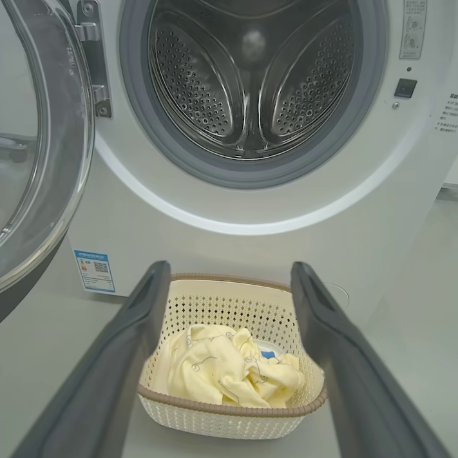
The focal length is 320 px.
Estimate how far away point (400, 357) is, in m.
0.616
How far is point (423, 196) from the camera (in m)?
0.452
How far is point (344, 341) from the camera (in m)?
0.073
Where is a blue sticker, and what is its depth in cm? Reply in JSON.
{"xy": [93, 263], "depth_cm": 60.6}
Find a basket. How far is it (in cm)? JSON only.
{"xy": [222, 300], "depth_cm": 57.9}
